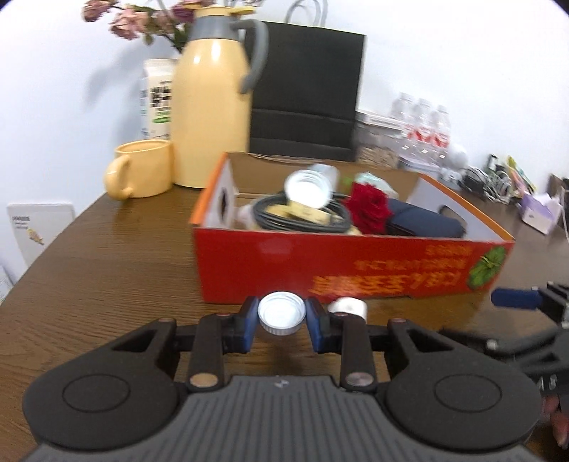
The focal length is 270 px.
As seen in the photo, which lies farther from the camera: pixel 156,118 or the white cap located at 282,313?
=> pixel 156,118
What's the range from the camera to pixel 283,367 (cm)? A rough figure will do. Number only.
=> 16
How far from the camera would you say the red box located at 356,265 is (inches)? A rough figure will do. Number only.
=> 8
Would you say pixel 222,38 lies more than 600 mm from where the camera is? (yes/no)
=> no
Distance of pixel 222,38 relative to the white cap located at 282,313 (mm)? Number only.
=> 404
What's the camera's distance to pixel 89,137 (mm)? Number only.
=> 570
